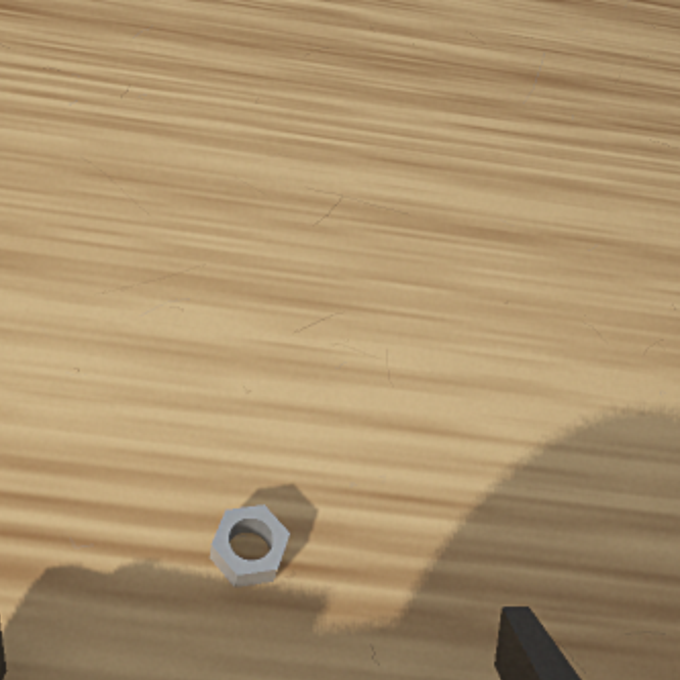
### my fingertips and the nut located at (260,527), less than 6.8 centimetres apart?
yes

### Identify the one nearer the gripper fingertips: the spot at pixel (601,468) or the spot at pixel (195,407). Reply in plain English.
The spot at pixel (195,407) is closer.

